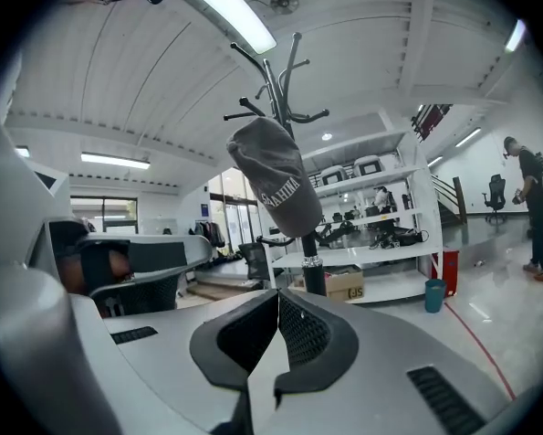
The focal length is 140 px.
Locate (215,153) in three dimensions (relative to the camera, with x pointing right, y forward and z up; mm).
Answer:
(-1096, 2497, 1268)

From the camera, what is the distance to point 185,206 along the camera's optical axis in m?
3.652

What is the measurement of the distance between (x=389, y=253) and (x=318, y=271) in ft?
4.373

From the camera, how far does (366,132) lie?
1692 millimetres

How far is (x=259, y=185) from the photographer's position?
21.7 cm

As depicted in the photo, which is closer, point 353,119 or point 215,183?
point 353,119

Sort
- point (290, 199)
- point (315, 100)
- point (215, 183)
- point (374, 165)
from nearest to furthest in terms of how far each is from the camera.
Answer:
1. point (290, 199)
2. point (374, 165)
3. point (315, 100)
4. point (215, 183)

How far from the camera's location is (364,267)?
5.052ft

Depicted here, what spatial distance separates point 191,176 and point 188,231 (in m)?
1.510

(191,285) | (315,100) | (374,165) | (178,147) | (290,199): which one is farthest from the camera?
(191,285)

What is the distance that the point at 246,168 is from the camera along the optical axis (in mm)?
206

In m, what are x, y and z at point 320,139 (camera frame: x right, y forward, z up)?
(0.866, 2.207, 1.407)

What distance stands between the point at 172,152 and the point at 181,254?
2710 mm

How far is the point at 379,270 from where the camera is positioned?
1.433 meters

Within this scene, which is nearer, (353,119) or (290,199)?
(290,199)

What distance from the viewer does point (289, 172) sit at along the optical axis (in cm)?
22.1

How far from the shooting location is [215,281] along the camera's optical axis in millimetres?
2539

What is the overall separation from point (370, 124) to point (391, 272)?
219.4 centimetres

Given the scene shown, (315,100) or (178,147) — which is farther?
(178,147)

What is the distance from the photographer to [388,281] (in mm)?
1205

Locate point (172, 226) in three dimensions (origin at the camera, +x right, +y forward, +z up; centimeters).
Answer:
(-244.6, 302.4, -19.3)

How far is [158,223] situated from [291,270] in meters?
3.097

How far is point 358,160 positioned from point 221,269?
351.5cm
